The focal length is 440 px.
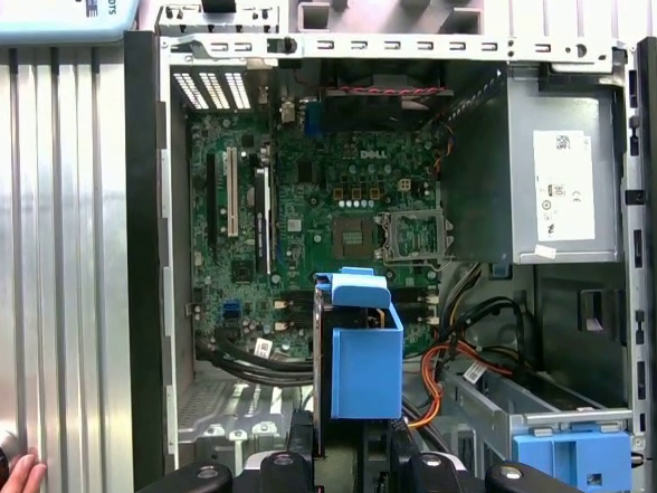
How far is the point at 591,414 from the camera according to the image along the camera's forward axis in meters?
0.305

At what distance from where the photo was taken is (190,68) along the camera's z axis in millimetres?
333

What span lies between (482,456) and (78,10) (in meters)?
0.538

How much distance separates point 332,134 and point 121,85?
221 millimetres

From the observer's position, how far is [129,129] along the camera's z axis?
0.908 ft

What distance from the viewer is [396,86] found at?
30.3 centimetres

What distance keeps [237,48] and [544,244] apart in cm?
24.7

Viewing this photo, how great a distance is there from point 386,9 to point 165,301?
1.222 ft

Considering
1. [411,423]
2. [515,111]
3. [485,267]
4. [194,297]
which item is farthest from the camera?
[485,267]

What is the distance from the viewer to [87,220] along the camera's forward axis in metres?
0.440

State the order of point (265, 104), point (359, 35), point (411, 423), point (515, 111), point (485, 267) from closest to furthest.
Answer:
point (359, 35)
point (515, 111)
point (411, 423)
point (265, 104)
point (485, 267)

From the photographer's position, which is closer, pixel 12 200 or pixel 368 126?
pixel 368 126

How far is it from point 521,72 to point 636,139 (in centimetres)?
9.3

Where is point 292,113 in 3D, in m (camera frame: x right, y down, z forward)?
(-0.034, -0.125, 0.417)

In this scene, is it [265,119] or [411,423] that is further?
[265,119]

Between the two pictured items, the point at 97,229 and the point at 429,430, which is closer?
the point at 429,430

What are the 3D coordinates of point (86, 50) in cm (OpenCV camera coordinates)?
(-24.6, -19.9, 44.3)

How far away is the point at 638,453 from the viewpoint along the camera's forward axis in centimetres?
30.6

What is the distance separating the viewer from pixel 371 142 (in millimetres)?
447

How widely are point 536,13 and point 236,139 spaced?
13.94 inches

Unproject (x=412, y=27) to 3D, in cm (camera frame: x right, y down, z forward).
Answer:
(8.8, -22.9, 46.3)

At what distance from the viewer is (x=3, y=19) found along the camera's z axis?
41.6cm

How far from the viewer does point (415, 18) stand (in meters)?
0.463
